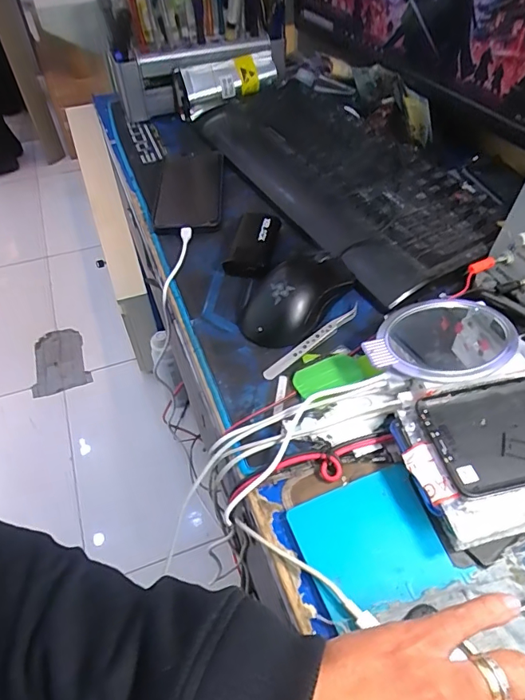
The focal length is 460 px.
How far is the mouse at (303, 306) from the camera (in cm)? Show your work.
Edges: (331, 257), (257, 345)
Real span across the view ~ 11.0 cm
Span in pixels = sqrt((331 - 257)**2 + (345 - 257)**2) = 115 px
Depth = focal length * real span / span in pixels = 460 * 11.0 / 115 = 44.0 cm
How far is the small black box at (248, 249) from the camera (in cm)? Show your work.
Edges: (261, 213), (242, 276)
Real span across the view ~ 7.1 cm
Span in pixels = sqrt((261 - 242)**2 + (276 - 213)**2) = 66 px
Depth = focal length * real span / span in pixels = 460 * 7.1 / 66 = 49.5 cm
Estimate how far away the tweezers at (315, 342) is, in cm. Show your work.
Edges: (264, 378), (357, 309)
Real span across the view ~ 10.5 cm
Span in pixels = sqrt((357 - 264)**2 + (378 - 309)**2) = 116 px
Depth = focal length * real span / span in pixels = 460 * 10.5 / 116 = 41.6 cm
